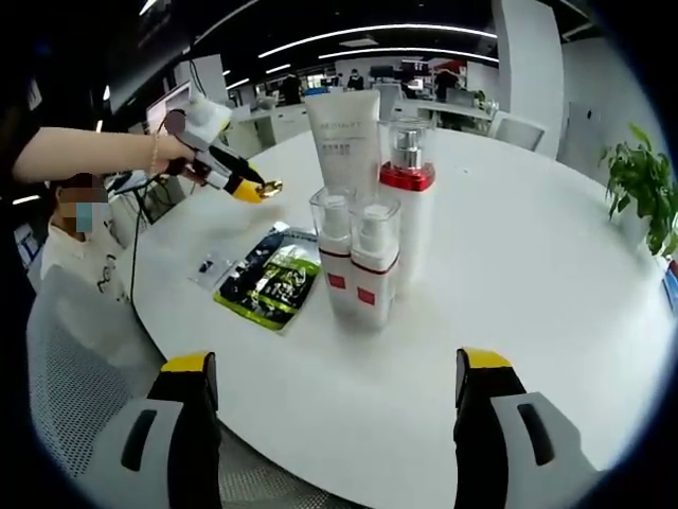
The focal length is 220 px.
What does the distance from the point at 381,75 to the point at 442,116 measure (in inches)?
112.61

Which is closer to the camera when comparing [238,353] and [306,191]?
[238,353]

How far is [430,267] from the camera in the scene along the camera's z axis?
250mm

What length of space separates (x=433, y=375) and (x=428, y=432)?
0.051 meters

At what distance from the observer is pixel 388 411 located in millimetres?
144

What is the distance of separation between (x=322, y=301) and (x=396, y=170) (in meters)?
0.151

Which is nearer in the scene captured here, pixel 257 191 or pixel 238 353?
pixel 238 353

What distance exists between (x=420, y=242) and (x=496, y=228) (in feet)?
0.702

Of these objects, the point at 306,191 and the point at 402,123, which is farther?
the point at 306,191

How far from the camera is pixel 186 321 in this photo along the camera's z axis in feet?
0.760

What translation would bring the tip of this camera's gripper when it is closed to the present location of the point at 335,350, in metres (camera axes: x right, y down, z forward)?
(-0.011, 0.031, 0.065)

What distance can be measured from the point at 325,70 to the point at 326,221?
6.140 metres

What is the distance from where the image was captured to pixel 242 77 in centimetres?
371.7

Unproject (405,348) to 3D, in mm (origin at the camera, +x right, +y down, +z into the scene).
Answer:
(63, 83, 184)

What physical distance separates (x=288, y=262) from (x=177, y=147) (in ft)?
0.815

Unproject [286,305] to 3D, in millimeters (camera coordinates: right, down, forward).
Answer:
(-52, 54, 234)

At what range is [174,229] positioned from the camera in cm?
42.5

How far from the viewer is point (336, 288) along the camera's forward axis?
0.190 meters

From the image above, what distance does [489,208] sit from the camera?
12.96 inches

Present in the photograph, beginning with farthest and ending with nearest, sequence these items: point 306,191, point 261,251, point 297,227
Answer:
point 306,191 > point 297,227 > point 261,251

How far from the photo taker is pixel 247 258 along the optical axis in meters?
0.301

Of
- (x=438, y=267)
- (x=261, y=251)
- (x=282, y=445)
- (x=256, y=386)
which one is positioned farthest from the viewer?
(x=261, y=251)

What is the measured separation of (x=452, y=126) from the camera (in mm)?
2442

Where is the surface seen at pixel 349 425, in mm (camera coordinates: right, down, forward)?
(11, 133, 139)

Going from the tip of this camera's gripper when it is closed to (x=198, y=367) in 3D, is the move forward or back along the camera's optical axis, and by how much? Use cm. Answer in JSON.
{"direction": "back", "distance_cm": 4.9}

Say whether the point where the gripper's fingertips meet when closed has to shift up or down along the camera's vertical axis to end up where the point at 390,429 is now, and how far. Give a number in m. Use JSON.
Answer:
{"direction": "down", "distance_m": 0.079}

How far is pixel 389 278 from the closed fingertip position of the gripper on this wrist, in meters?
0.054
